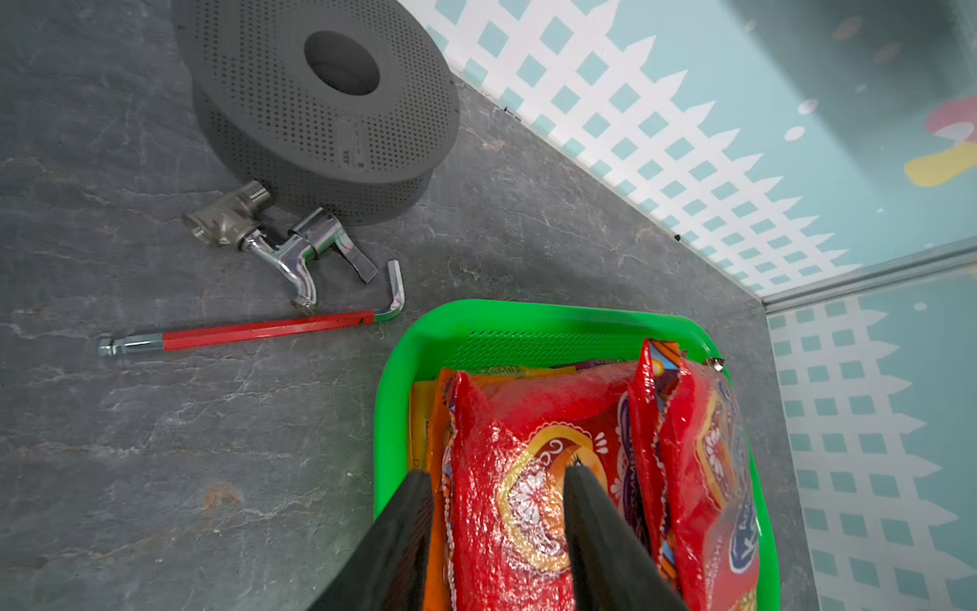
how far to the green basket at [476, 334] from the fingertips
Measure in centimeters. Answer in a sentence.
The green basket at [476, 334] sits 14.8 centimetres from the gripper's fingertips.
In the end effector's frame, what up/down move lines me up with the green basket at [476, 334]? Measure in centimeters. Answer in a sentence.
The up/down move of the end effector in its own frame that lines it up with the green basket at [476, 334] is 4.2 centimetres down.
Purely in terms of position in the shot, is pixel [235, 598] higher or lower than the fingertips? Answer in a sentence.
Pixel [235, 598] is lower in the shot.
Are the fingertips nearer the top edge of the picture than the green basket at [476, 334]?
No.
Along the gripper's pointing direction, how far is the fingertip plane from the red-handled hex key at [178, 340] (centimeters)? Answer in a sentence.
Ignoring sideways offset, the red-handled hex key at [178, 340] is ahead of the fingertips along the gripper's axis by 11.7 centimetres.
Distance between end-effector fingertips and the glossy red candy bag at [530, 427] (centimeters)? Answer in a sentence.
The gap between the jaw tips and the glossy red candy bag at [530, 427] is about 9.3 centimetres.
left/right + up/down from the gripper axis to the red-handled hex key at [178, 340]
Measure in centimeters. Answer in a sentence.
The sideways and vertical offset from the gripper's axis to the red-handled hex key at [178, 340] is 19.7 centimetres to the left and 3.1 centimetres down.
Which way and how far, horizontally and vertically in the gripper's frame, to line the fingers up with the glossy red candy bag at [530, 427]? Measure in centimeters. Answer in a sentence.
Aligning the claw with the glossy red candy bag at [530, 427] in the end effector's frame takes 2.1 centimetres to the right and 5.4 centimetres down.
